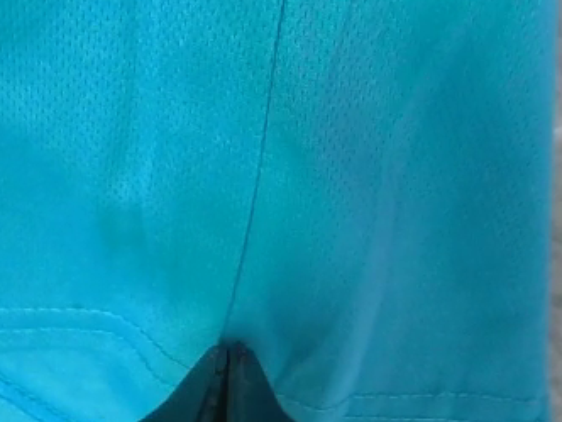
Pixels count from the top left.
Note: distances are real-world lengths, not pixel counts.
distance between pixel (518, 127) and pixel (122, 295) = 9.4 centimeters.
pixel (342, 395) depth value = 15.6 centimeters.
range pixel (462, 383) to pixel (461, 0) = 9.6 centimeters.
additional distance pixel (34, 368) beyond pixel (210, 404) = 7.0 centimeters.
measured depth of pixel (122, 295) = 15.7 centimeters.
